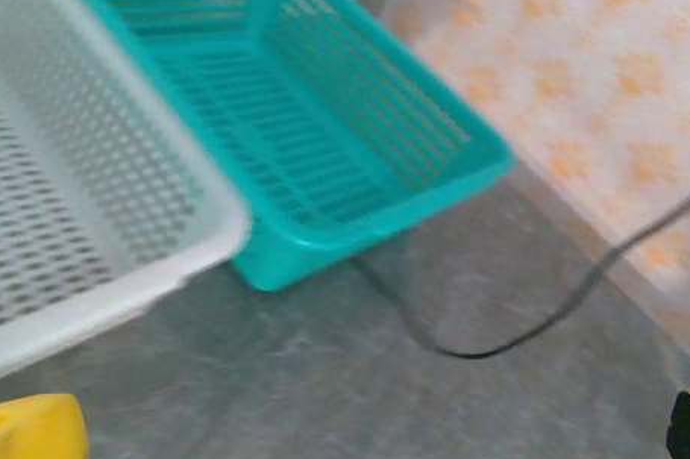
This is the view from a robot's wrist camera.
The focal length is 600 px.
Counting only the direction the gripper points, the white basket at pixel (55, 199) is ahead of the jaw tips by 11.7 inches.
Relative to the gripper, the white basket is on the left.
